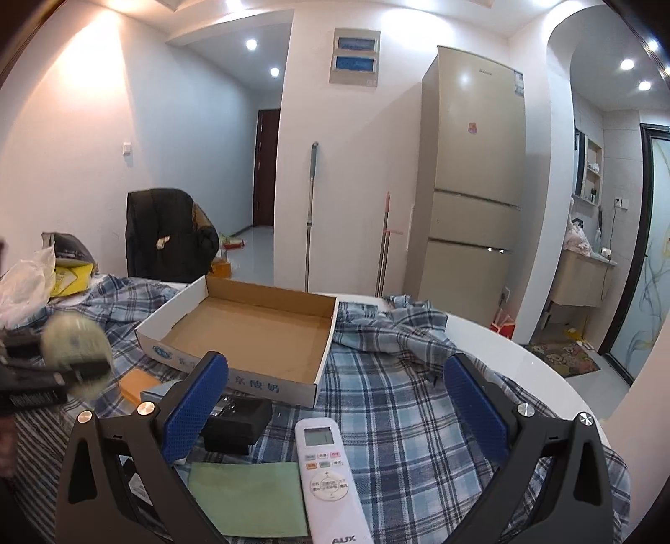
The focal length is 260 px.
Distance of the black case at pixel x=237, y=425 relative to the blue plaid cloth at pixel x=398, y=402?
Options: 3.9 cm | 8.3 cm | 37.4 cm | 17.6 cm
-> 17.6 cm
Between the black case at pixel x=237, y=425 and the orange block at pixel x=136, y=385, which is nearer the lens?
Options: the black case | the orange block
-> the black case
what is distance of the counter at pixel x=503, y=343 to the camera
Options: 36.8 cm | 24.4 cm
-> 36.8 cm
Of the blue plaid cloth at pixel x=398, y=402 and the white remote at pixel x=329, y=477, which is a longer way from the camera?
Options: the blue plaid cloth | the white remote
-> the blue plaid cloth
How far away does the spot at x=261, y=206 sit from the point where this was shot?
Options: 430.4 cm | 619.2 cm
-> 430.4 cm
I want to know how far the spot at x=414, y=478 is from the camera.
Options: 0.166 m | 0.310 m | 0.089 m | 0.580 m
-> 0.166 m
